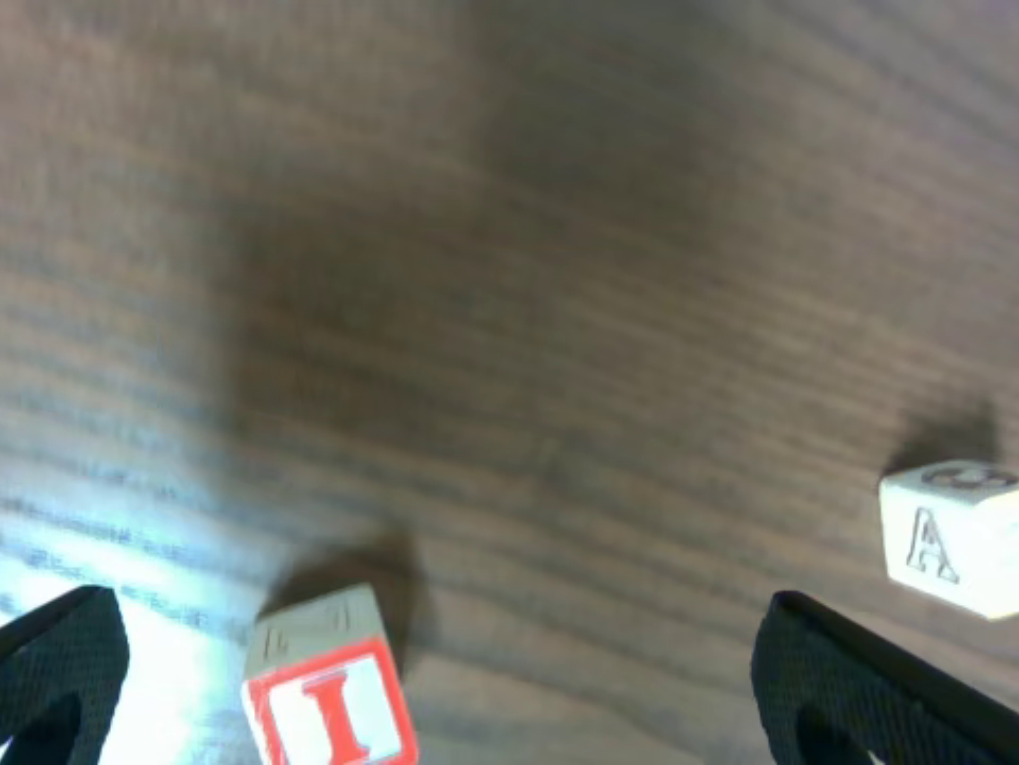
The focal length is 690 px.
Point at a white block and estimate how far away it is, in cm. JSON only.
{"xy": [979, 540], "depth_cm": 16.8}
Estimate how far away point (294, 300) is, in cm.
16.2
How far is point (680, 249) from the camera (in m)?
0.181
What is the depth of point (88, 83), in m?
0.151
